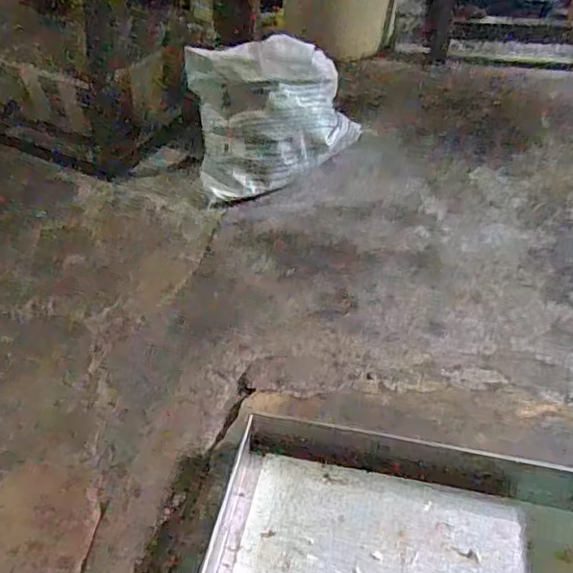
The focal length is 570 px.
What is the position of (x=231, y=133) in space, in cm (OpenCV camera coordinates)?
(-11.6, -32.2, 119.4)

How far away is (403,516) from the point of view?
739mm

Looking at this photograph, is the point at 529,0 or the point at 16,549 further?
the point at 529,0

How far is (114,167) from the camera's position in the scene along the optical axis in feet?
4.39

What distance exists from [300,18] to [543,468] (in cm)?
143.0

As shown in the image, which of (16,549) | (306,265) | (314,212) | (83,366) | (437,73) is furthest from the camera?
(437,73)

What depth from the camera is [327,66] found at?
1224 millimetres

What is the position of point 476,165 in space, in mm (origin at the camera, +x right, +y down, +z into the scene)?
(445, -283, 1342)

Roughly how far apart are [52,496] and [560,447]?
70.8cm

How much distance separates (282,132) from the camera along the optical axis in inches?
45.98

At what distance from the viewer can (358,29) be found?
1.71 m

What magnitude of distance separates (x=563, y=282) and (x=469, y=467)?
0.45m

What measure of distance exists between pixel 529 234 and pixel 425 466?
583mm

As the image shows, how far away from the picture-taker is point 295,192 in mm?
1253

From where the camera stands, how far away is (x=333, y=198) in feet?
4.10

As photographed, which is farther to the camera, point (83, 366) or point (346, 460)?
point (83, 366)

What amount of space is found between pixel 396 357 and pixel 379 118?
77.2 centimetres

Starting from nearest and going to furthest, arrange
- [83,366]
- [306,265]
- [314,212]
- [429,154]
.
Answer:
[83,366], [306,265], [314,212], [429,154]

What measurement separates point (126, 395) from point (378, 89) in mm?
1120

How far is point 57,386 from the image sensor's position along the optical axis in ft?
3.00

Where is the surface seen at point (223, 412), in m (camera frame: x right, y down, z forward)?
(-0.096, 0.192, 0.863)

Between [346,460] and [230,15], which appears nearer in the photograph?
[346,460]

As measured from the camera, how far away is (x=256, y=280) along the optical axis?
1.06 meters
